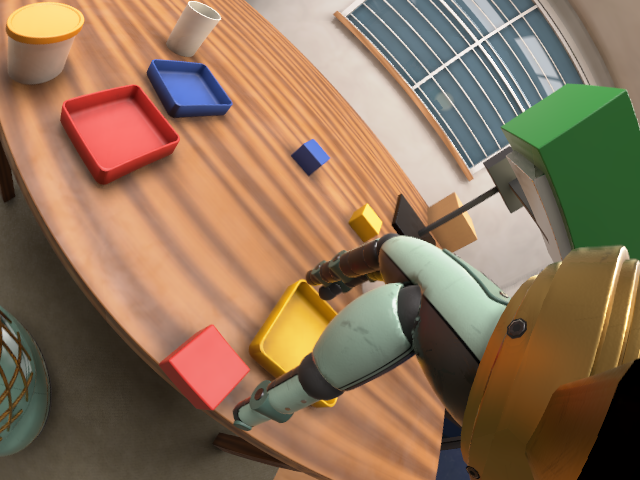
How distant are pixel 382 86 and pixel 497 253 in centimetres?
185.9

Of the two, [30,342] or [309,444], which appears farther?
[30,342]

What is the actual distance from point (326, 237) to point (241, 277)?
18.3 cm

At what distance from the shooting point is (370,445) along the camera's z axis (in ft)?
0.954

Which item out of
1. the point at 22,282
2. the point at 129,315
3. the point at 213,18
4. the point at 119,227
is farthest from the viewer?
the point at 22,282

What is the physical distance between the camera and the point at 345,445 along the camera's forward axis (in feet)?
0.875

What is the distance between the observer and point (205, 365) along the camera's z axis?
18.1 cm

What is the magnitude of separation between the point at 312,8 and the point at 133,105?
2.312 meters

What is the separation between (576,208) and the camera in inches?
9.36

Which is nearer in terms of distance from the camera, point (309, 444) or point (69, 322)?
point (309, 444)

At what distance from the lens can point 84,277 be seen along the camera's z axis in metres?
0.167

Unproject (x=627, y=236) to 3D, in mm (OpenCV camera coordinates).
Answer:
(424, -5, 214)

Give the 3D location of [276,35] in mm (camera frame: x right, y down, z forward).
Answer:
(-160, -752, 824)

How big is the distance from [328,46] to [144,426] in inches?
102.60

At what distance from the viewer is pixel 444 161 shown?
6.903 ft

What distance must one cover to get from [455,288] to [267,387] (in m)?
0.078

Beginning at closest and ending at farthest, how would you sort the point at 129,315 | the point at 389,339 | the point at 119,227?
1. the point at 389,339
2. the point at 129,315
3. the point at 119,227

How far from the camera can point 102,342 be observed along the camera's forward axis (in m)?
0.639

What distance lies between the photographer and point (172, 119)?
1.020 ft

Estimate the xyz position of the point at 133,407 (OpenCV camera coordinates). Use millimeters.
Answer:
(-572, 514, 610)

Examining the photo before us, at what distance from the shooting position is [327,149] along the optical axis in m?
0.605

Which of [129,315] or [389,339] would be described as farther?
[129,315]

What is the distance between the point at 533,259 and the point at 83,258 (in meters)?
3.076
